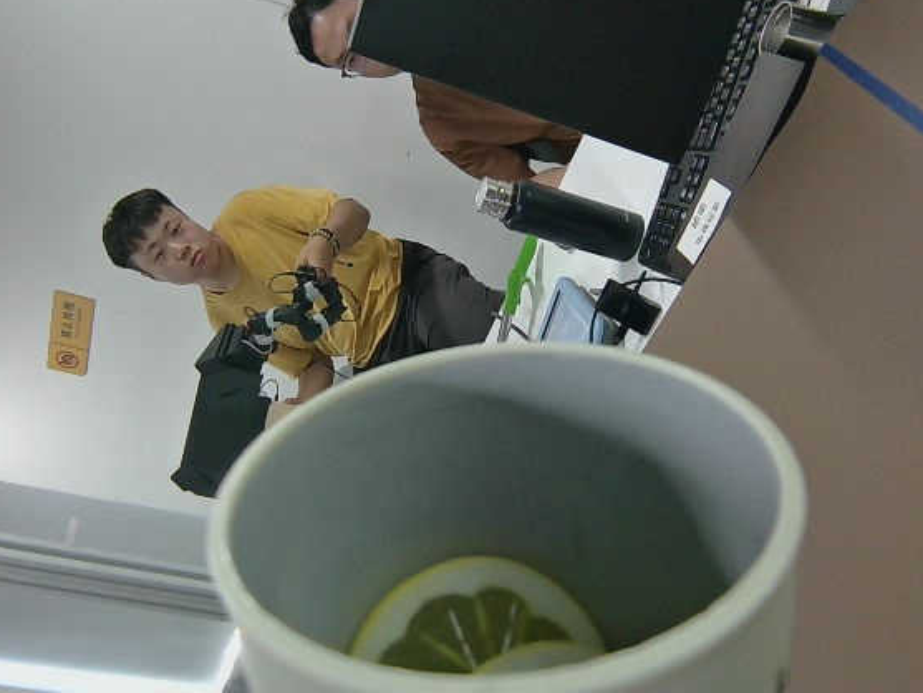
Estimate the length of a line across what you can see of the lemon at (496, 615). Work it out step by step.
Physical size ≈ 4.7 cm
Edge pixels: (368, 615), (587, 615)
Apparent size = 587 - 368 = 219 px
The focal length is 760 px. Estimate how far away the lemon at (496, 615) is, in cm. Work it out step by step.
Distance = focal length × physical size / apparent size = 760 × 4.7 / 219 = 16.3 cm
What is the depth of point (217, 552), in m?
0.115
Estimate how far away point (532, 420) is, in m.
0.156
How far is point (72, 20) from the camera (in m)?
2.353
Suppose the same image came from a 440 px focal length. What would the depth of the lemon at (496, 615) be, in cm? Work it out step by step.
Distance = focal length × physical size / apparent size = 440 × 4.7 / 219 = 9.4 cm
